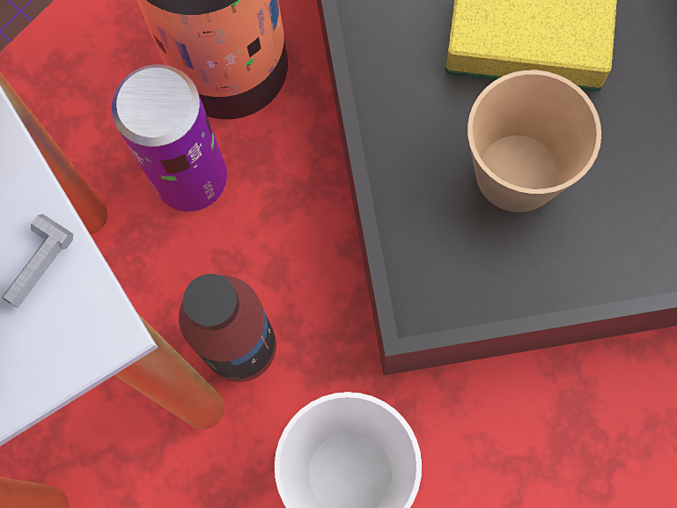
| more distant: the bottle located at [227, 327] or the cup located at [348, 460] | the cup |
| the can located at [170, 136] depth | 60.6 cm |
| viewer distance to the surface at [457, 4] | 72.7 cm |
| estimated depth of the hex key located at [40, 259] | 42.4 cm |
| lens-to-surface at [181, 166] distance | 64.6 cm |
